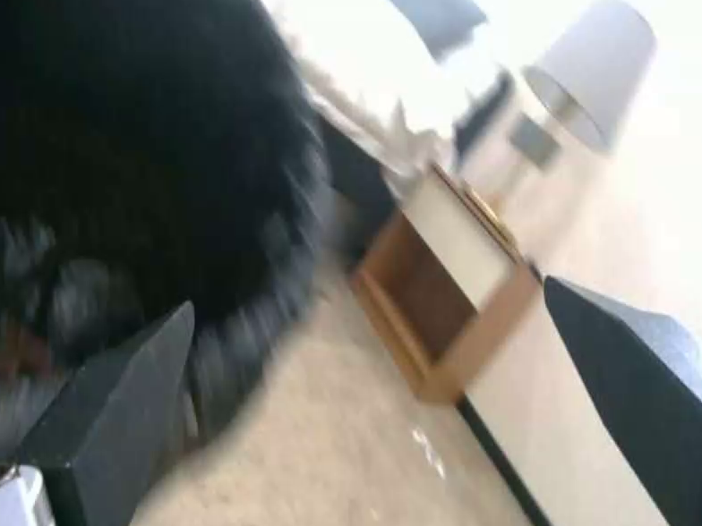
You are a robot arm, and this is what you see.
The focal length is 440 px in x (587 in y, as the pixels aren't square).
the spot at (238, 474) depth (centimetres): 63
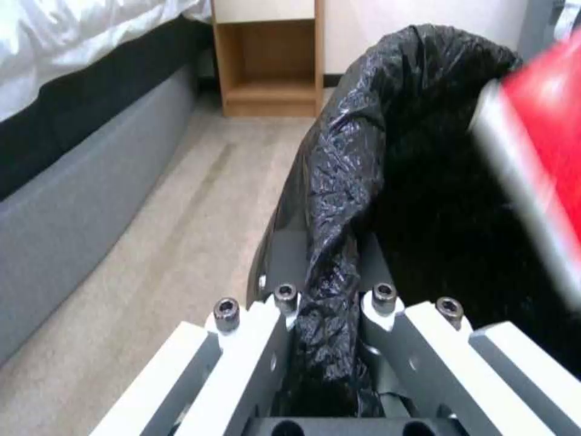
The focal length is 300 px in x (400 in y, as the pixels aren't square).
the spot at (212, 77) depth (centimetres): 149
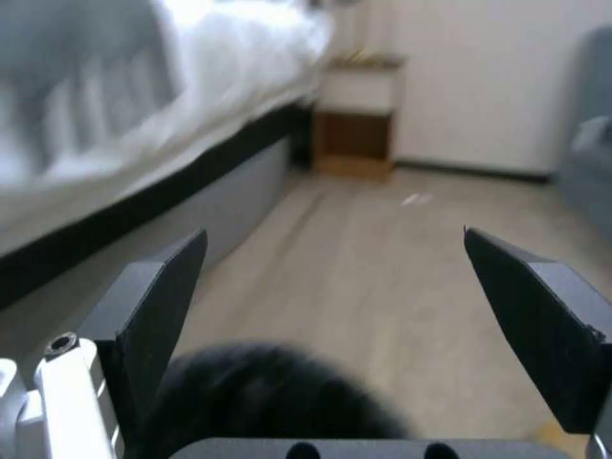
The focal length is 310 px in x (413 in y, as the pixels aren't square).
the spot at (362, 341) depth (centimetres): 70
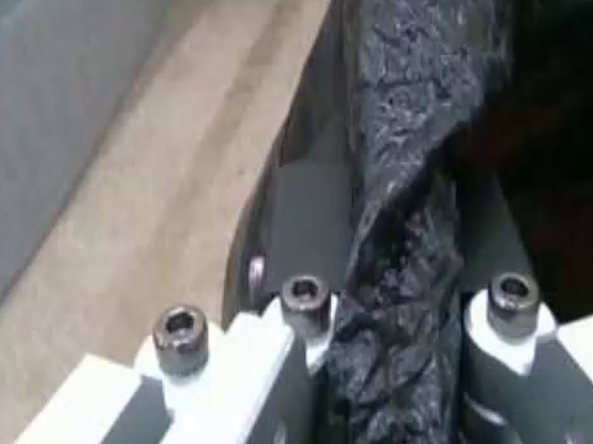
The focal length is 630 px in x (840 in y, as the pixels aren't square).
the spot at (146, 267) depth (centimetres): 63
